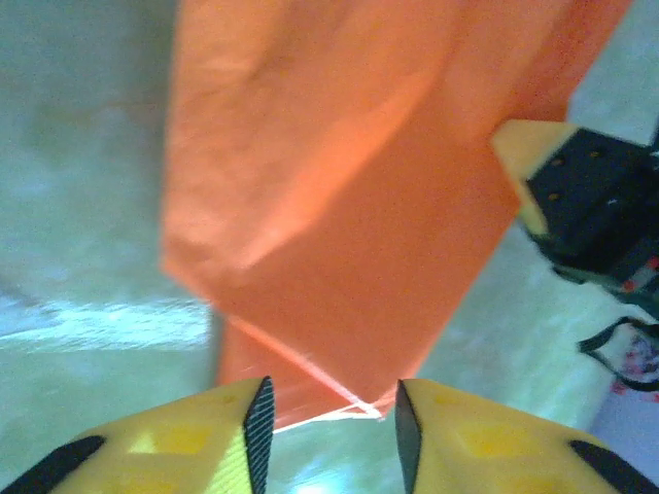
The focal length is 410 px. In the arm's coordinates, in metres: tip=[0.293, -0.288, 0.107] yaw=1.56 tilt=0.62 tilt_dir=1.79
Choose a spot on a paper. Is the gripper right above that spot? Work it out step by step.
Paper: at (341, 206)
Going straight down, the gripper lands at: (207, 249)
Gap right in the picture ≈ 0.066 m
Gap up in the picture ≈ 0.009 m
Picture right, in the arm's axes = (cos(yaw), sin(yaw)) = (cos(1.56), sin(1.56)) = (0.011, 1.000)
Picture up, in the arm's axes = (-sin(yaw), cos(yaw)) = (-1.000, 0.011)
Move = gap right · picture right + gap up · picture up = 0.066 · (0.011, 1.000) + 0.009 · (-1.000, 0.011) = (-0.008, 0.066) m
Target = tip + move = (0.293, -0.288) + (-0.008, 0.066) = (0.285, -0.222) m
Distance to move = √((-0.008)² + 0.066²) = 0.066 m
Lined up (within 0.02 m)? 0.066 ≥ 0.02, so no
